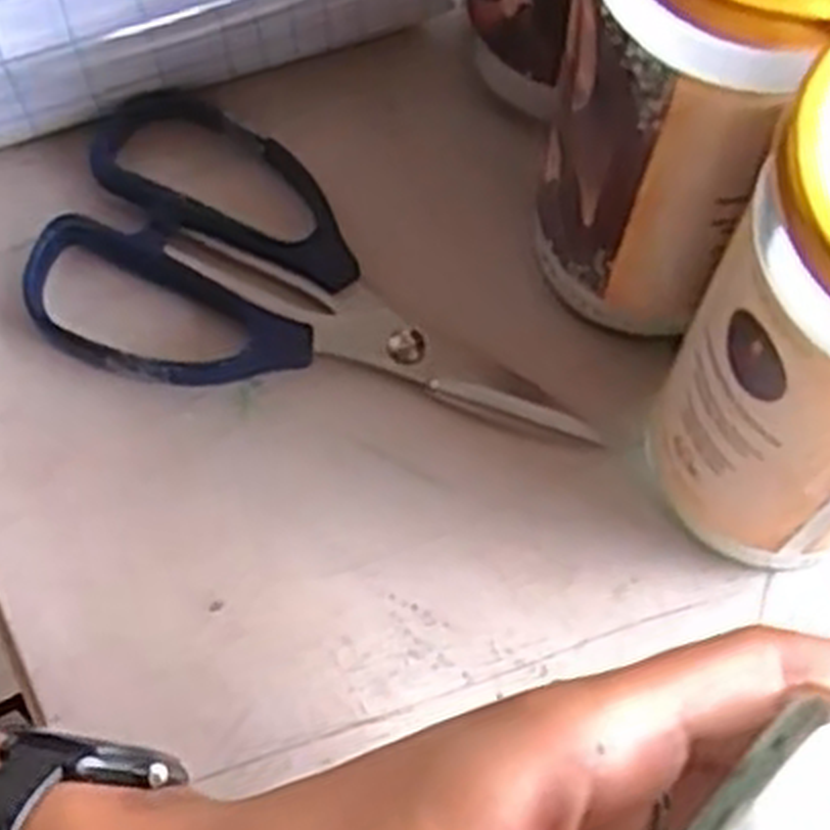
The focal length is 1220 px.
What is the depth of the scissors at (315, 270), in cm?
34.9
